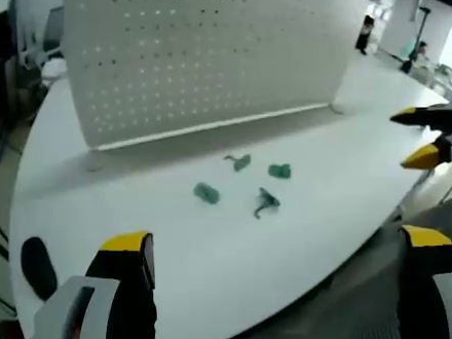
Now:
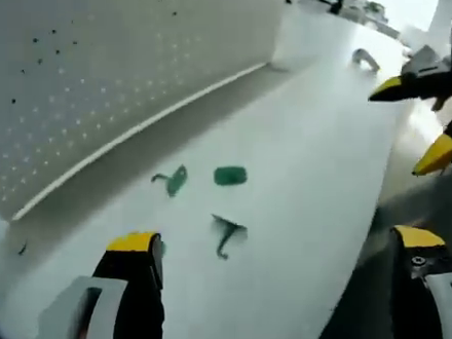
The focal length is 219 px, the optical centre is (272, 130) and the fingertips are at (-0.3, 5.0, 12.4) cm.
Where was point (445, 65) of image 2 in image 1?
out of view
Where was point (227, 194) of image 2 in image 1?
[274, 181]
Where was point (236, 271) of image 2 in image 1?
[263, 229]
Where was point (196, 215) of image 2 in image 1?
[249, 187]
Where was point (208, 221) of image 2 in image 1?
[255, 193]
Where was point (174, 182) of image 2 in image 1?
[240, 163]
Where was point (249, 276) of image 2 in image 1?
[270, 234]
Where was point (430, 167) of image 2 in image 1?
[412, 164]
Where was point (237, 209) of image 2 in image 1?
[278, 191]
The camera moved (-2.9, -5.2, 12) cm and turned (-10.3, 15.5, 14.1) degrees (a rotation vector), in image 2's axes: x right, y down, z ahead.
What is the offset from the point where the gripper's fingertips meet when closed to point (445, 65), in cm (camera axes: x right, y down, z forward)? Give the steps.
In image 1: out of view, so can't triangulate
Depth by eye ≈ 19.8 cm
Right of the camera ≈ 21.3 cm
Down from the camera ≈ -8.1 cm
Offset = (right, down, depth) - fingertips = (21.3, -8.1, 19.8) - (-0.3, 5.0, 12.4) = (21.6, -13.1, 7.4) cm
If I closed now, would that point be between the fingertips? no
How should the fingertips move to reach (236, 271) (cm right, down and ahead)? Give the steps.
In image 1: (263, 229)
Lens distortion: too large to triangulate
Depth by eye ≈ 20.1 cm
Right of the camera ≈ -3.9 cm
Down from the camera ≈ 15.4 cm
Offset = (right, down, depth) - fingertips = (-3.9, 15.4, 20.1) - (-0.3, 5.0, 12.4) = (-3.6, 10.4, 7.7) cm
If I closed now, would that point be between the fingertips? no
